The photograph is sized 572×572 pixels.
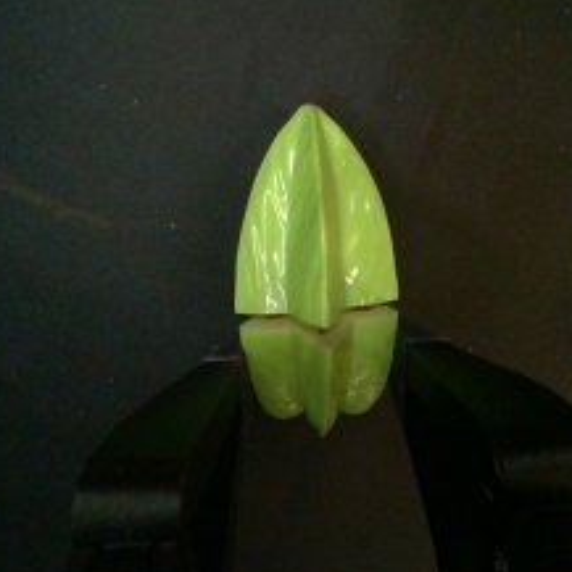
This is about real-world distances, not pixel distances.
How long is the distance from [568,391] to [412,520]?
0.08 metres

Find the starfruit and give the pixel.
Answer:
(317, 264)

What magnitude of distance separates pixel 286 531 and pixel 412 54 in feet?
0.52

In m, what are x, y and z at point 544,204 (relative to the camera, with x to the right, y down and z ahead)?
(0.103, -0.024, 0.160)

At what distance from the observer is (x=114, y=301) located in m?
0.16

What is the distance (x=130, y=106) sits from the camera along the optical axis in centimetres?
14.1

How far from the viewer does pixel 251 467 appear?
0.586ft

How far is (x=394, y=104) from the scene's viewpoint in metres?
0.15

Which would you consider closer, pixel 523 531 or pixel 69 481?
pixel 523 531

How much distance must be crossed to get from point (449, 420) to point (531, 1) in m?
0.12

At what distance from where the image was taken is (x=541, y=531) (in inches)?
2.67

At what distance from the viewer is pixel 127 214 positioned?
150 millimetres

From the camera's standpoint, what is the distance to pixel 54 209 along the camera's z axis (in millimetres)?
148

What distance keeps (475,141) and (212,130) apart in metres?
0.10

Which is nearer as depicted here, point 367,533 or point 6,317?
point 6,317

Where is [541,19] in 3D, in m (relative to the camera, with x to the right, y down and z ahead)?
(0.092, -0.072, 0.143)

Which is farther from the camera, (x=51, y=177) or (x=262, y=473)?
(x=262, y=473)

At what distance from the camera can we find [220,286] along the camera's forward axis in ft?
0.52
